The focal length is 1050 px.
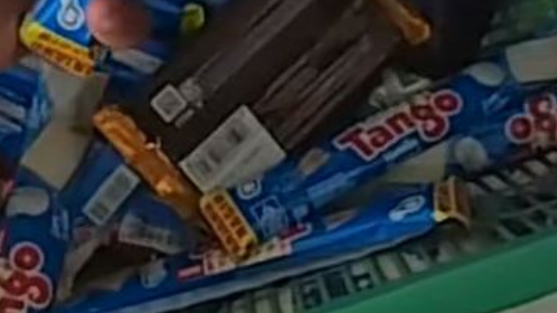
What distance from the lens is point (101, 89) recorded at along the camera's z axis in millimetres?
397

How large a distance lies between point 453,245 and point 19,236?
0.150 meters

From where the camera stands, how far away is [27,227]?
0.359 meters

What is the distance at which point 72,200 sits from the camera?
0.380 meters

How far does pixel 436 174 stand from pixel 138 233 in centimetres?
11.9

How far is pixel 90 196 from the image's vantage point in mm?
383

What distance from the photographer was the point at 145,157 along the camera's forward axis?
1.269ft

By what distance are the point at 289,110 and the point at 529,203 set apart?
0.306 ft

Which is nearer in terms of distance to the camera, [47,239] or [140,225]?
[47,239]

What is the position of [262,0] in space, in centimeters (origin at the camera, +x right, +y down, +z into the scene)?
(-0.6, -5.7, 38.7)

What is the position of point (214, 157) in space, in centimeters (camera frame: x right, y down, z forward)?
(-2.4, 0.0, 38.8)

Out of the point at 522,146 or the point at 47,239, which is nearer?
the point at 47,239

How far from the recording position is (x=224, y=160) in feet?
1.279

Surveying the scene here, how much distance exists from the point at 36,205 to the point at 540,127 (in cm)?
19.5

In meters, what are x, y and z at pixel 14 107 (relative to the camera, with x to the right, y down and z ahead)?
(-0.102, -0.019, 0.397)

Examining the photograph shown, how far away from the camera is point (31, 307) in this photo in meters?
0.348

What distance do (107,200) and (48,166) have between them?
1.05 inches

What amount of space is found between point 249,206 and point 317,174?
0.029 m

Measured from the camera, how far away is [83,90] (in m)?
0.389

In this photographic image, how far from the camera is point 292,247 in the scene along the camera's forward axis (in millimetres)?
377
